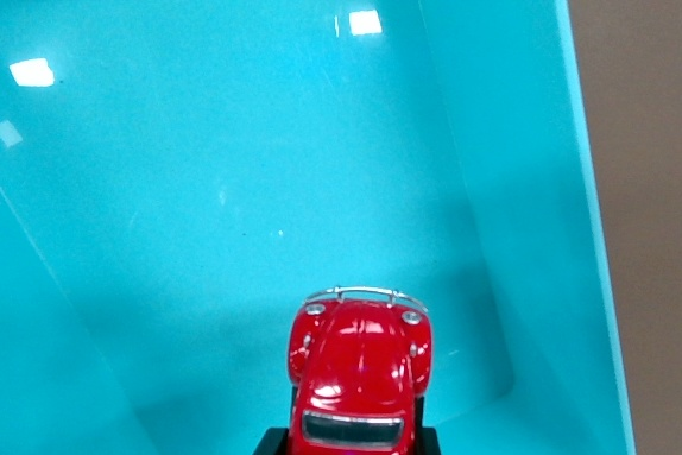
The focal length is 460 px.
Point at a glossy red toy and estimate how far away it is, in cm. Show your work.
Location: (360, 351)
Endpoints: (290, 426), (414, 434)
Apparent size = sqrt((414 - 290)^2 + (434 - 426)^2) = 124 px
Actual size ≈ 3.5 cm
Depth = focal length * actual size / apparent size = 460 * 3.5 / 124 = 13.0 cm
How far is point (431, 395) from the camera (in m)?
0.299
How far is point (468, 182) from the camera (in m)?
0.263
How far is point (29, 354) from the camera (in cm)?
19.0
